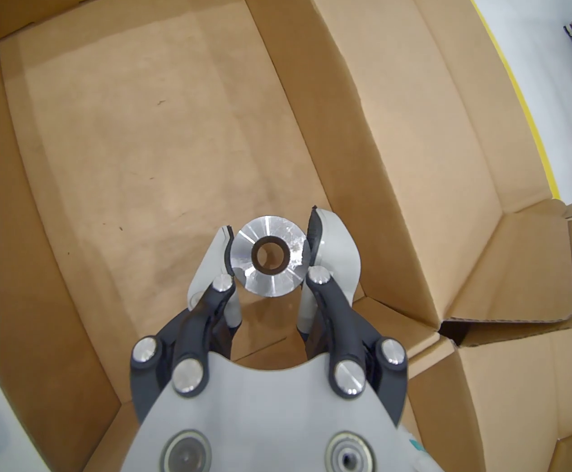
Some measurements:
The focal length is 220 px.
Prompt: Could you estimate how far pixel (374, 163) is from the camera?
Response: Somewhere near 11.7 centimetres.

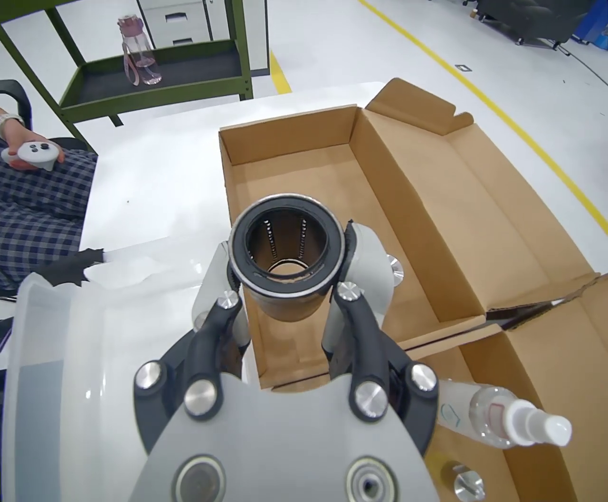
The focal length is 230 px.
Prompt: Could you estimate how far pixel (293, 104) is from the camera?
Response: Somewhere near 44.9 centimetres.

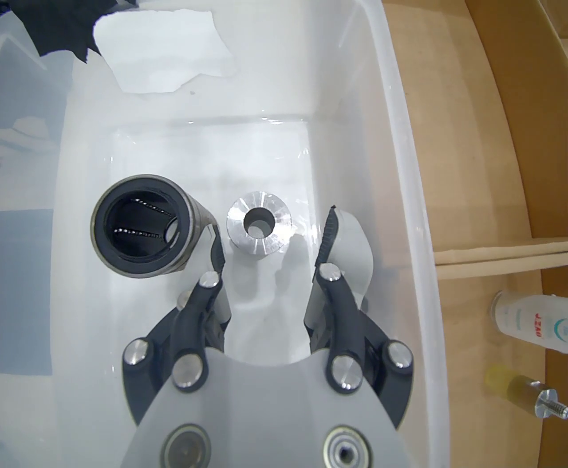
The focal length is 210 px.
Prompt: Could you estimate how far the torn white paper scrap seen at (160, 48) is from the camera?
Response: Somewhere near 11.5 centimetres.

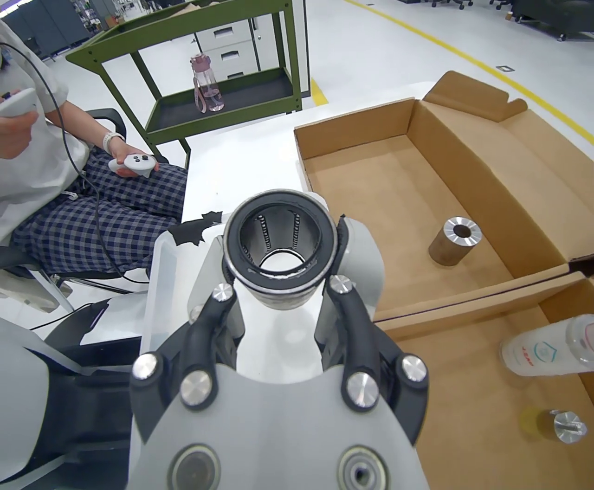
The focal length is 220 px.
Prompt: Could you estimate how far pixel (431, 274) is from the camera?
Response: Somewhere near 26.8 centimetres.

